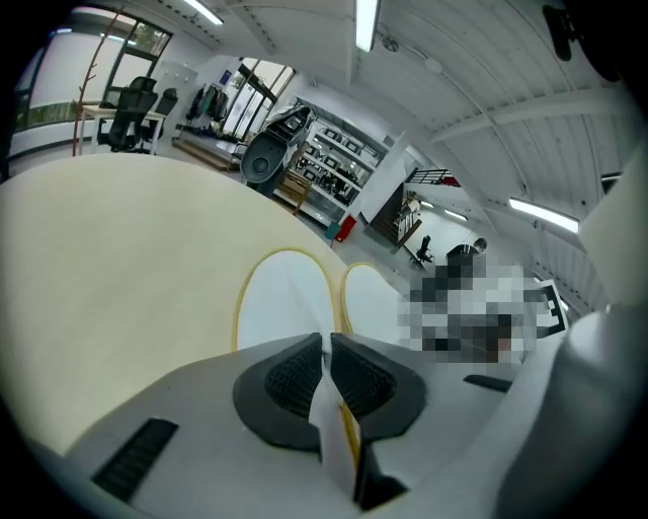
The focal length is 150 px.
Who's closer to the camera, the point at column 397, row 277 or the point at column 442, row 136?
The point at column 442, row 136.
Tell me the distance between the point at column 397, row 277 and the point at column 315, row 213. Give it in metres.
About 2.33 m.
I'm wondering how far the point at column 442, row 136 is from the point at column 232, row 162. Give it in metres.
About 3.99 m.
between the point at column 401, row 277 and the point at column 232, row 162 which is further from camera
The point at column 401, row 277.
